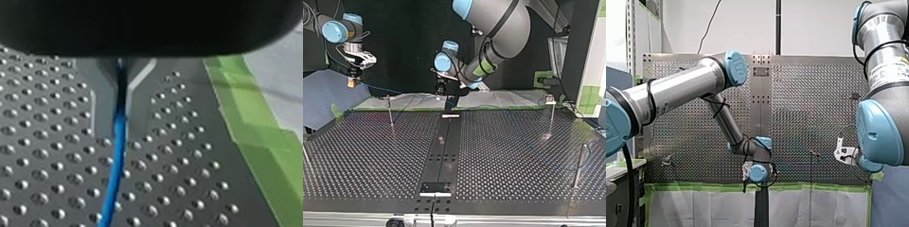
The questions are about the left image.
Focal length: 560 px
(1) What is the depth value of the surface at 184,130 in inches?
Solution: 15.4
(2) Need depth of the surface at 298,202 from the camera. (Unit: inches)
Solution: 13.9
(3) From the camera, how far is the surface at 54,118 in inches?
Solution: 14.2
(4) what depth is the surface at 270,168 at
(Unit: inches)
Solution: 14.8
(5) From where the camera is, is the surface at 211,144 the more distant one compared to the surface at 287,224? Write 1 for yes and 0 for no.
Solution: 1
